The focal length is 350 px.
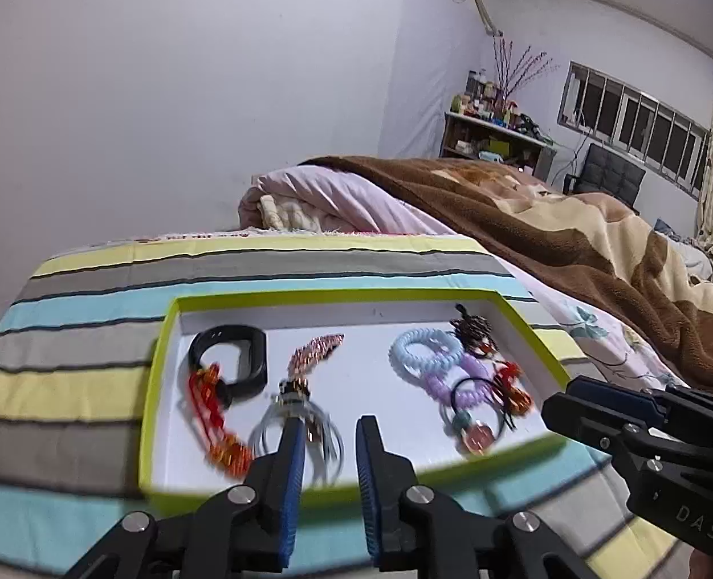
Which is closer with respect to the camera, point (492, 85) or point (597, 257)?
point (597, 257)

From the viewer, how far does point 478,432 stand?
0.653 feet

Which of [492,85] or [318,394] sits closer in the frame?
[318,394]

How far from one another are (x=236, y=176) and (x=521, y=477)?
1367mm

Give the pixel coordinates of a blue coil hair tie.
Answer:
(422, 353)

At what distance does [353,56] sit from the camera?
1394 millimetres

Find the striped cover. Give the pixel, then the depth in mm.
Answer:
(243, 270), 328 mm

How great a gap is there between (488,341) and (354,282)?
0.139 meters

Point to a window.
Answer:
[636,127]

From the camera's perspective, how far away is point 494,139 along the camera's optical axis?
7.262ft

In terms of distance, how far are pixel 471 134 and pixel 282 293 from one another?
98.85 inches

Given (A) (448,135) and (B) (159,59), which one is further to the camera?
(A) (448,135)

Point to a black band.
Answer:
[243,353]

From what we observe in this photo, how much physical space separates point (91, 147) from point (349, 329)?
1087mm

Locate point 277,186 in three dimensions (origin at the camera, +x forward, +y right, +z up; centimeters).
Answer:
(66.8, -15.4, 21.0)

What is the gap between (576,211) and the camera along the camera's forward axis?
0.708 m

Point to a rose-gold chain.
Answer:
(314, 353)

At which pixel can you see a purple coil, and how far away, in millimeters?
(453, 384), 243 millimeters

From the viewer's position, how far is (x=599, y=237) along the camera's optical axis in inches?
25.90

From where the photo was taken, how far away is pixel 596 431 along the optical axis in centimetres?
11.3

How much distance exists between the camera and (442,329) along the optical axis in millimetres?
300

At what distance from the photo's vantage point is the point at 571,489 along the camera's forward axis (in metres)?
0.177

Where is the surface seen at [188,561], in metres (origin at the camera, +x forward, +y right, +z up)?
(0.046, -0.032, -0.051)
